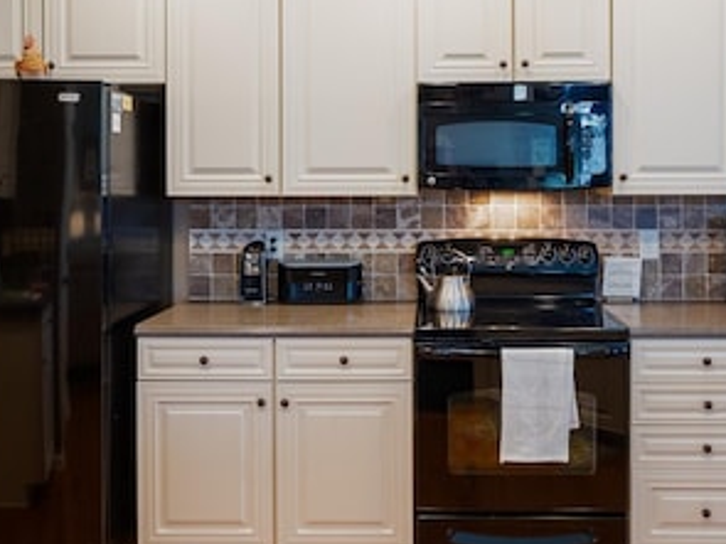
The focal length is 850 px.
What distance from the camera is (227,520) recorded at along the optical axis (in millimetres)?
2985

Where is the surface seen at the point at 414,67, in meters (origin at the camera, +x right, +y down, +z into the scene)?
(0.19, -0.75, 3.02)

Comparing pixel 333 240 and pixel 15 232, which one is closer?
pixel 15 232

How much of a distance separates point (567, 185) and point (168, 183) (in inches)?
57.4

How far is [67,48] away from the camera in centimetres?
310

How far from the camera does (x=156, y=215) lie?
3214 mm

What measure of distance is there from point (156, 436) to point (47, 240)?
77 centimetres

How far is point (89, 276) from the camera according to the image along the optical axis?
273 centimetres

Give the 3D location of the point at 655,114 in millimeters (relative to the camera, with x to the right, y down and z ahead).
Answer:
(1066, -574, 2995)

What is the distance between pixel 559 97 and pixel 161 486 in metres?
1.93

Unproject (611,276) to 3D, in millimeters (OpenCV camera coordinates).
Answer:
(984, 14, 3324)

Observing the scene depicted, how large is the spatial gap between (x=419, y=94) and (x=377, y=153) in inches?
10.4

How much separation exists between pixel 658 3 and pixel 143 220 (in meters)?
2.02

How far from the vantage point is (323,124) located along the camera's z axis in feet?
10.1

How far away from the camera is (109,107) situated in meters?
2.71

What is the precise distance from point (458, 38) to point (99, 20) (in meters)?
1.32

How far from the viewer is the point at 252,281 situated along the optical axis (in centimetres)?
333

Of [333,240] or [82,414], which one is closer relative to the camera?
[82,414]

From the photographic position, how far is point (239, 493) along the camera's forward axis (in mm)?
2970

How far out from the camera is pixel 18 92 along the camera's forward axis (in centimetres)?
263
